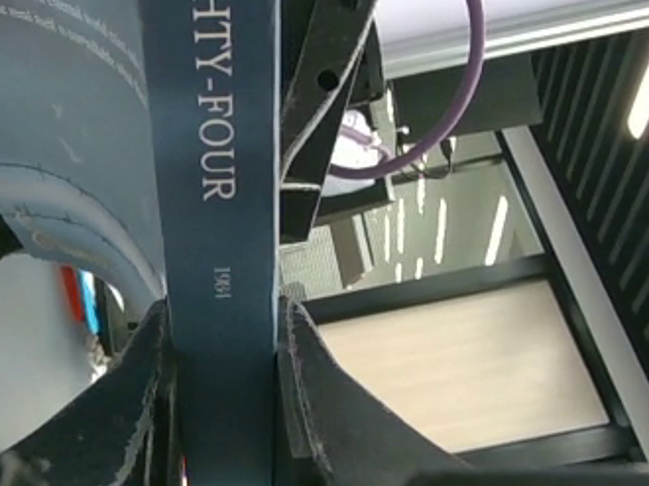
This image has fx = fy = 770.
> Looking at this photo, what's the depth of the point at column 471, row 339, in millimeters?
4416 millimeters.
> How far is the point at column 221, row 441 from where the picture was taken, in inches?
4.8 inches or so.
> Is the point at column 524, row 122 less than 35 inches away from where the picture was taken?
No
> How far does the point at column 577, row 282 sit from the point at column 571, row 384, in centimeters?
About 56.4 centimeters apart.
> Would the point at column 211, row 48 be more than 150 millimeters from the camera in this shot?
No
